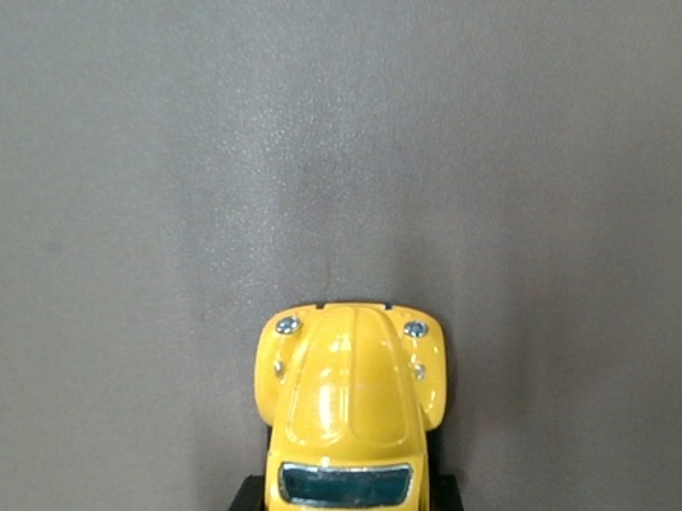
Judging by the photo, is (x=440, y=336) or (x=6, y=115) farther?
(x=6, y=115)

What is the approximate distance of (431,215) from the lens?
152 mm

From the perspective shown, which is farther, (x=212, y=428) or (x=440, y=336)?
(x=212, y=428)

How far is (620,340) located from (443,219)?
5.6cm

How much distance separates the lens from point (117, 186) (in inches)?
6.40

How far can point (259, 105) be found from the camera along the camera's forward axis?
0.157 m

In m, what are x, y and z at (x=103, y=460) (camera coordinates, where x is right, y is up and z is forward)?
(-0.066, -0.058, 0.166)

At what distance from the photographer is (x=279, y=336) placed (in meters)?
0.141

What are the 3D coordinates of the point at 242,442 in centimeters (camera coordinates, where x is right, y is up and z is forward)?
(-2.7, -5.2, 16.2)

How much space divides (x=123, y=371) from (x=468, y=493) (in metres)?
0.100

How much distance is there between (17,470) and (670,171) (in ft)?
0.642

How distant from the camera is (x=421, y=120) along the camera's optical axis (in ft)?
0.497

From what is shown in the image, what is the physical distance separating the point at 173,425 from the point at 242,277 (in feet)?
0.151

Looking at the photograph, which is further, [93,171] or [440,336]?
[93,171]

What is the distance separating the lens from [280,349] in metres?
0.140

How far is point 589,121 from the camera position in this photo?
0.146 metres

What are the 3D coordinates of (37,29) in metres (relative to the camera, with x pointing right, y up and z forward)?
(-0.080, 0.059, 0.163)

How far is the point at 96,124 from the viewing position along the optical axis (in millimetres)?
162

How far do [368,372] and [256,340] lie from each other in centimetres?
4.1

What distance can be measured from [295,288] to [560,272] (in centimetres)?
7.0

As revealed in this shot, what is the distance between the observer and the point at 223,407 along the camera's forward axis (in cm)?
16.2
